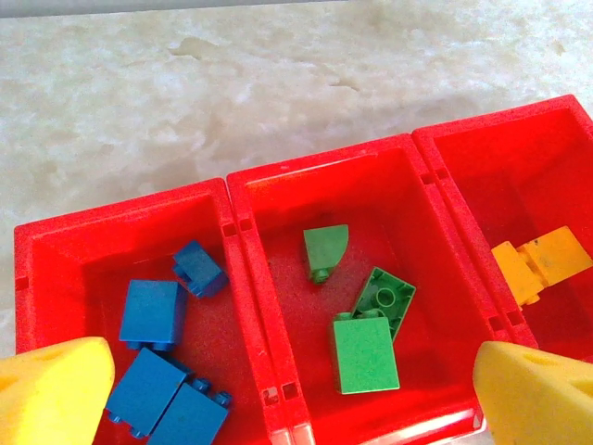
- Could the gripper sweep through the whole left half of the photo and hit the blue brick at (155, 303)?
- yes
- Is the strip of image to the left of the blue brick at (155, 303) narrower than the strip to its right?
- yes
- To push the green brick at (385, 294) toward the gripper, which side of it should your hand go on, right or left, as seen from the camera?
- right
